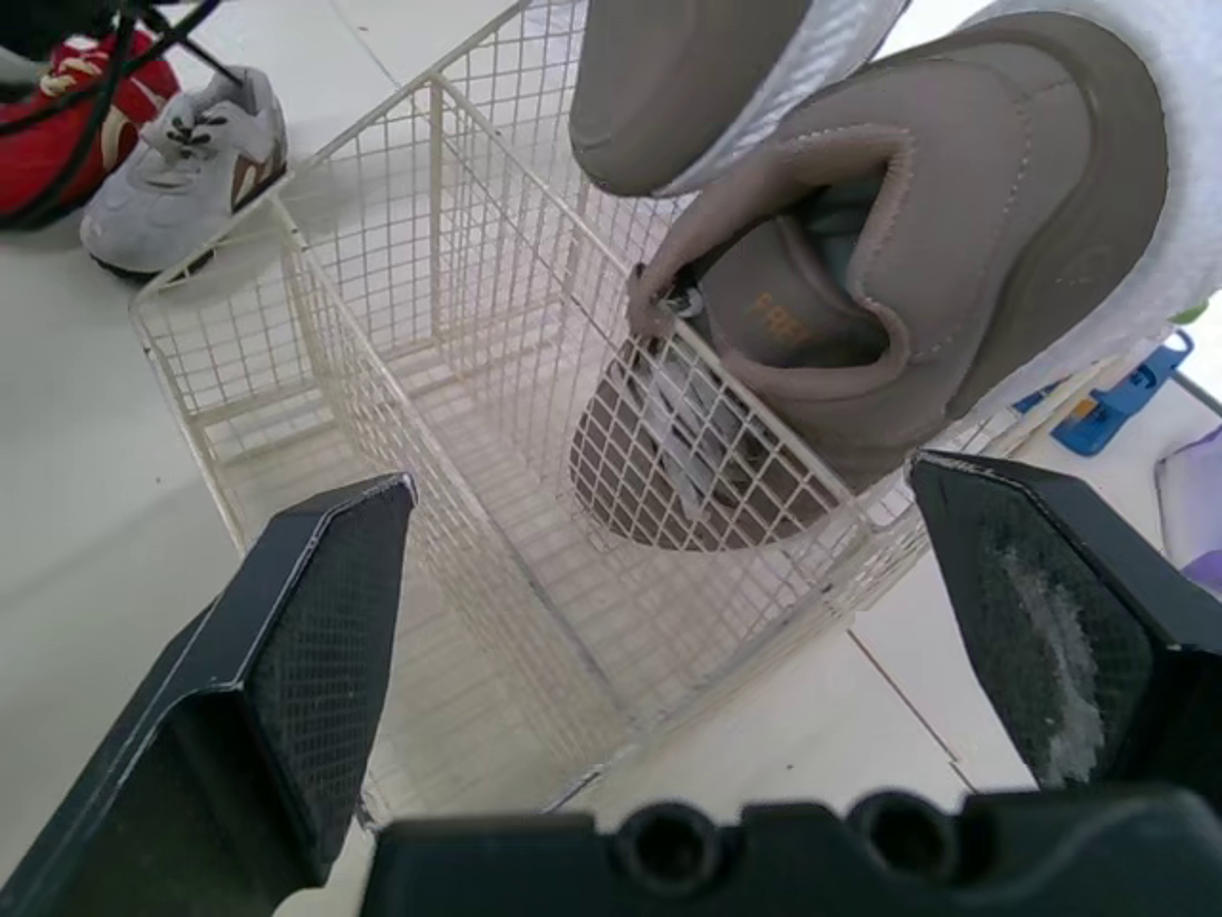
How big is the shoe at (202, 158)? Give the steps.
Actual size ≈ 14.9 cm
Opposite edges: (93, 257), (274, 95)
Size in the image = sqrt((274 - 93)^2 + (257 - 95)^2) = 243 px
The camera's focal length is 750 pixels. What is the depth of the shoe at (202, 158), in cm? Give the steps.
Depth = focal length * actual size / size in the image = 750 * 14.9 / 243 = 46.0 cm
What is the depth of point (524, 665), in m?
0.35
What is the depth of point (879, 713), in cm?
37.2
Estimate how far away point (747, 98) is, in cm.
18.5
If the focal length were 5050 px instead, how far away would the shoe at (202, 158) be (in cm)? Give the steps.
Depth = focal length * actual size / size in the image = 5050 * 14.9 / 243 = 309.7 cm
